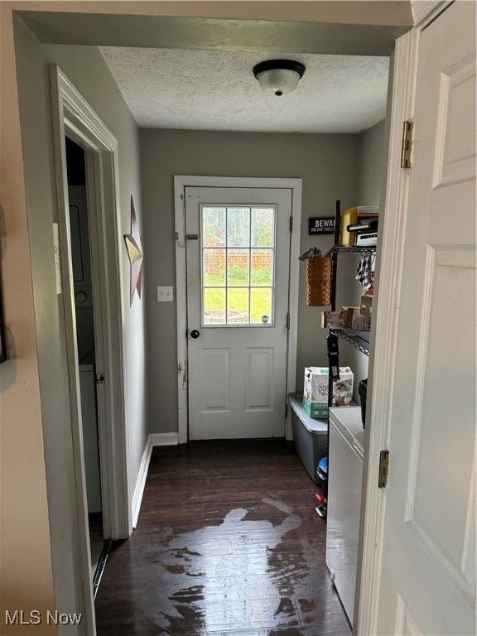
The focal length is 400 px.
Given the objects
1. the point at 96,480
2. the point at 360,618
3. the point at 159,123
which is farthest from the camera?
the point at 159,123

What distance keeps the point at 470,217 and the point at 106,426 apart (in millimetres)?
1879

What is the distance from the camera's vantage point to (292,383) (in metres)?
3.25

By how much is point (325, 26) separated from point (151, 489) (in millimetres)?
2611

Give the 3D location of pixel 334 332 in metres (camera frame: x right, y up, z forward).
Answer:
(0.43, -0.07, 1.81)

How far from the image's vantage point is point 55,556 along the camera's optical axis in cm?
107

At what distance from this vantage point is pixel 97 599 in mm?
1802

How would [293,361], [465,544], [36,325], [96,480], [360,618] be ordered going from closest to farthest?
[465,544] → [36,325] → [360,618] → [96,480] → [293,361]

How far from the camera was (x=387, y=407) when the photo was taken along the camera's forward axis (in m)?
0.97

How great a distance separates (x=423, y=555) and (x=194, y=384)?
2.46m

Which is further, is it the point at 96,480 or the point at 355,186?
the point at 355,186

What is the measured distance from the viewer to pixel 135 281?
2482mm

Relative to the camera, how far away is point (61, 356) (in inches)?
45.6

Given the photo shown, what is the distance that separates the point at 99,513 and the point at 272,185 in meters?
2.44

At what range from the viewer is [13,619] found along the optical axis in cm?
103

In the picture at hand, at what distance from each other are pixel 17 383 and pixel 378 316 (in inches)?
35.0

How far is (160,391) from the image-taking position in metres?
3.15

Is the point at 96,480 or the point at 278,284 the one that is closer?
the point at 96,480

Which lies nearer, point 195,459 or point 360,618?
point 360,618

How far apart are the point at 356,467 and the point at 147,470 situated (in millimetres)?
1782

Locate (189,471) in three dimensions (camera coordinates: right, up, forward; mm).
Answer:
(-350, -1090, 2844)

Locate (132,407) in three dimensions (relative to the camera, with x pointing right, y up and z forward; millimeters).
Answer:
(-623, -526, 2348)

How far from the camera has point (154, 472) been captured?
9.30 ft
